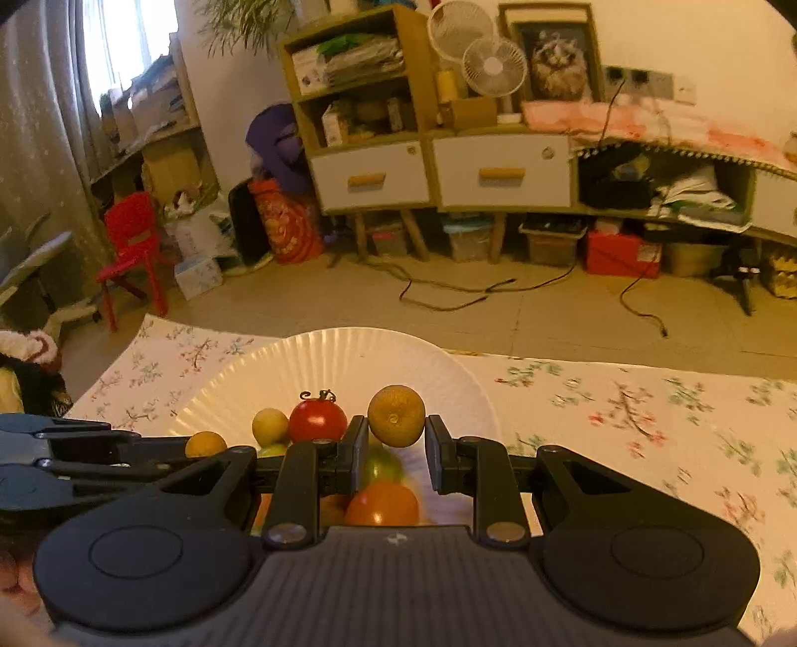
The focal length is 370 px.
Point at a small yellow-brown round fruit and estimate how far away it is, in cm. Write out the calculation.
Pixel: (396, 416)
Edges: (391, 446), (400, 384)
Size in pixels = √((400 − 391)² + (446 − 384)²) = 63 px
Actual size ≈ 2.5 cm
Distance from the camera = focal length × actual size / size in pixels = 370 × 2.5 / 63 = 14.7 cm
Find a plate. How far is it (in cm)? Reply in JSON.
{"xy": [339, 359], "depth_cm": 25.6}
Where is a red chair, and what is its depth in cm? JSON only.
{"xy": [132, 249], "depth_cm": 127.7}
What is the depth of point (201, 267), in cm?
130.3
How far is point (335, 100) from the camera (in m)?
0.979
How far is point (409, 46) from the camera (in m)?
0.740
